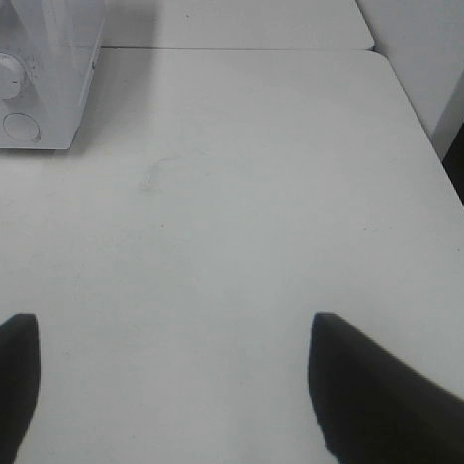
(1) lateral/vertical alignment correction for the microwave @ (2,68)
Solution: 14.6 cm left / 3.9 cm up
(2) Would moving the gripper 100 cm in its pointing direction leave it still before the round button @ (20,126)?
Solution: no
(3) How far should the end effector advance along its axis to be level with the microwave @ (2,68)?
Solution: 36.1 cm
(4) Before grasping the round button @ (20,126), does the gripper need to go left?
Solution: yes
